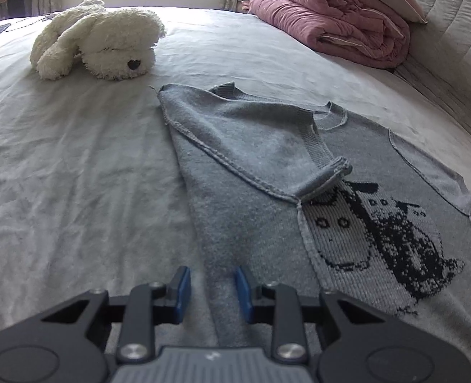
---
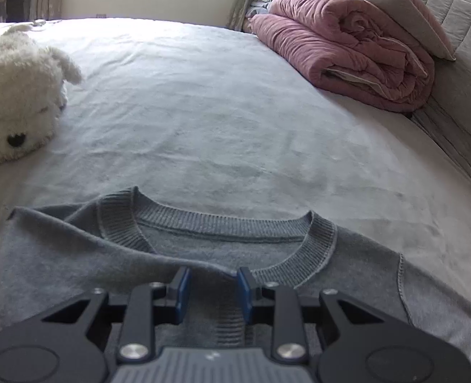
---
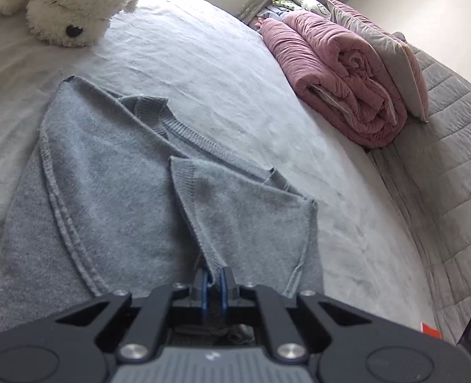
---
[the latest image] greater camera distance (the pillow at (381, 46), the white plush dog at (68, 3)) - the pillow
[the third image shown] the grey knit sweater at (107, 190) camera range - 17 cm
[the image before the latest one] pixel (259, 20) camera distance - 97 cm
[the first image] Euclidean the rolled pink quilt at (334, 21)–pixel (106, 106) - 88 cm
